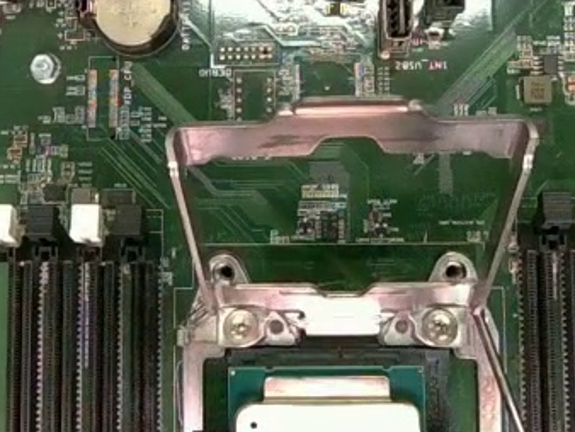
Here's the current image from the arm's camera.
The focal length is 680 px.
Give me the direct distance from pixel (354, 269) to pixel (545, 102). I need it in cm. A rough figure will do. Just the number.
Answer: 6
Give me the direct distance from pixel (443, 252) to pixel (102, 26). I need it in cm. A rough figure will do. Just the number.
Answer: 10
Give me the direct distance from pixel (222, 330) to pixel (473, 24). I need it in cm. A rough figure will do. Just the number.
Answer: 10
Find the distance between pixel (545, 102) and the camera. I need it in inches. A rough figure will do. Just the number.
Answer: 6
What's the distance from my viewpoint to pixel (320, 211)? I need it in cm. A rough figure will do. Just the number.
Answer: 17
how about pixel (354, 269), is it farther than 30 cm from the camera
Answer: No
